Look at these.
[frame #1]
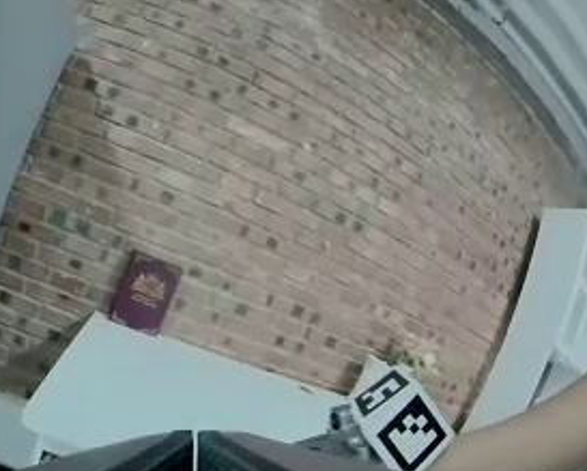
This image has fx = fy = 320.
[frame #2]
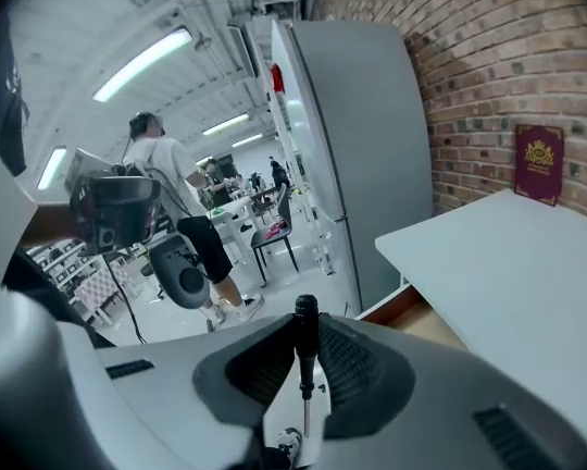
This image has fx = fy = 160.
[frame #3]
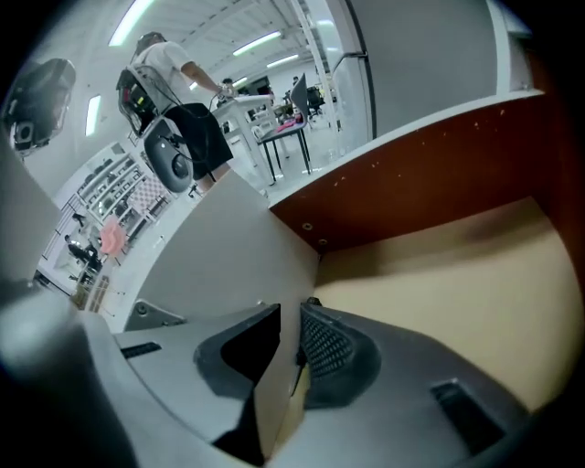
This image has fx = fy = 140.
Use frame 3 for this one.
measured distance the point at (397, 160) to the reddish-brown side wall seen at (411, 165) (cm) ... 1.2
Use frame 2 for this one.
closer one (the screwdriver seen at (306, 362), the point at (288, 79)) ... screwdriver seen at (306, 362)
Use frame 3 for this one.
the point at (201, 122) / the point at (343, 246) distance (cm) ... 95.1
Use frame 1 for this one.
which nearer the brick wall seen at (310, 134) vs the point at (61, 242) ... point at (61, 242)
